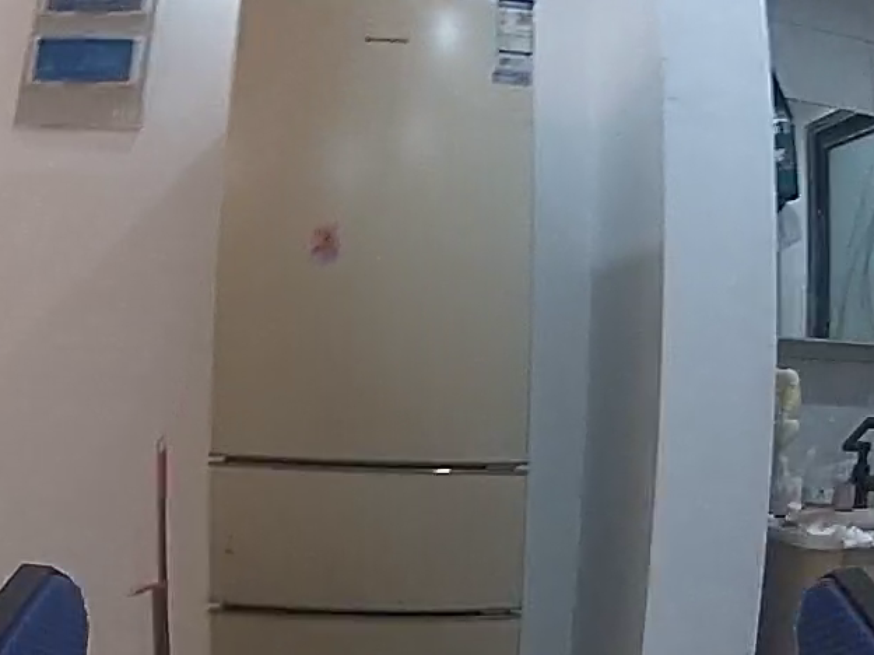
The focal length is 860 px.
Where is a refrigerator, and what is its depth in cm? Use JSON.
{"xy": [369, 347], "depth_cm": 137.4}
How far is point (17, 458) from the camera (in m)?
1.747
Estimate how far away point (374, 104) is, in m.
1.403
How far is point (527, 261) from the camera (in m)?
1.416
